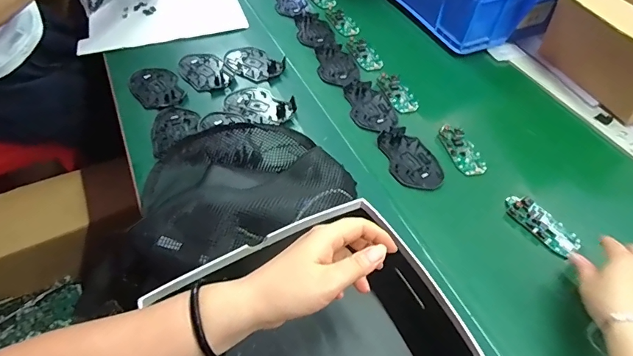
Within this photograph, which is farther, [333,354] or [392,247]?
[333,354]

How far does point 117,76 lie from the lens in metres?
0.70

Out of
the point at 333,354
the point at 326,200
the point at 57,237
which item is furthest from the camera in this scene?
the point at 57,237

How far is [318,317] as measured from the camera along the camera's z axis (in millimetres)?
454

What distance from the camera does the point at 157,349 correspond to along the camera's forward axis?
299 mm

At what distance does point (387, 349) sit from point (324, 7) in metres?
0.70

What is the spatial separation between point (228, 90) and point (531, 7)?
57.5 centimetres

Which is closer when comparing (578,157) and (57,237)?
(578,157)

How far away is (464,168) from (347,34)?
0.37 meters

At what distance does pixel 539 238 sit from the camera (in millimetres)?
531

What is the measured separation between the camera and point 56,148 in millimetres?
961

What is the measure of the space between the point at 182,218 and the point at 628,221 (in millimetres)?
655

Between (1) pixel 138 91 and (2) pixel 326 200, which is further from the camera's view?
(1) pixel 138 91

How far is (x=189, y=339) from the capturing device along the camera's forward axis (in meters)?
0.31

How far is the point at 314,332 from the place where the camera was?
445 mm

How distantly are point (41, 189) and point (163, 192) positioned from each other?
502 millimetres

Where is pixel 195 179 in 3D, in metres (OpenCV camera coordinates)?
(-0.160, 0.001, 0.545)

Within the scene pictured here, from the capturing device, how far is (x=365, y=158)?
0.59m

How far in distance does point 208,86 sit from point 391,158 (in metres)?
0.33

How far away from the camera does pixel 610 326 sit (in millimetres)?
375

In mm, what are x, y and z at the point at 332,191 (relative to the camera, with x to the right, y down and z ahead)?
(19, 15, 488)

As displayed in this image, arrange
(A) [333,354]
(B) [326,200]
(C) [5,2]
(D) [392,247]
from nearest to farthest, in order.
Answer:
(D) [392,247] < (A) [333,354] < (B) [326,200] < (C) [5,2]

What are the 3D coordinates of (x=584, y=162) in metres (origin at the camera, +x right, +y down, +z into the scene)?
(0.442, -0.027, 0.673)
